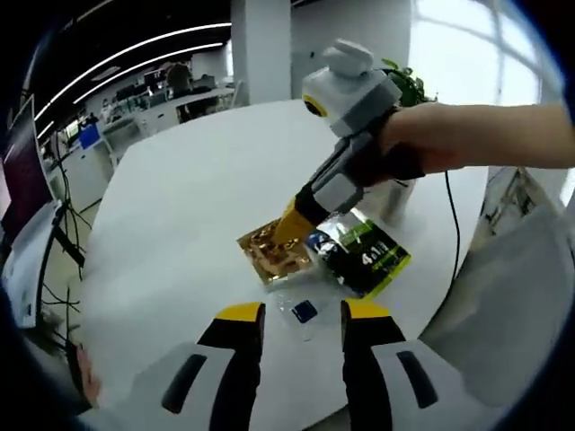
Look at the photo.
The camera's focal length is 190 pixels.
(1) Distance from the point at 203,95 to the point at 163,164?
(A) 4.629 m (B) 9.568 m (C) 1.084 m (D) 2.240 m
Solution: (D) 2.240 m
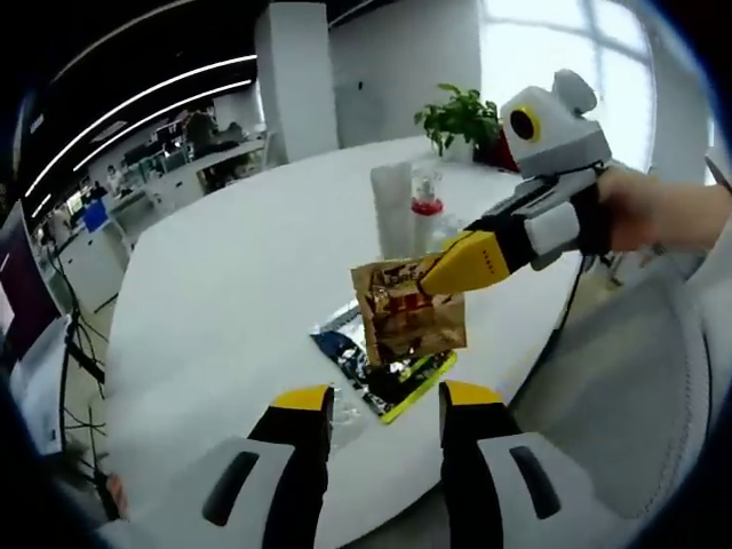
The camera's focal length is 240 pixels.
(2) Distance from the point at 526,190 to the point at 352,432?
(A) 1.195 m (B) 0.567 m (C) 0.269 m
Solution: (C) 0.269 m
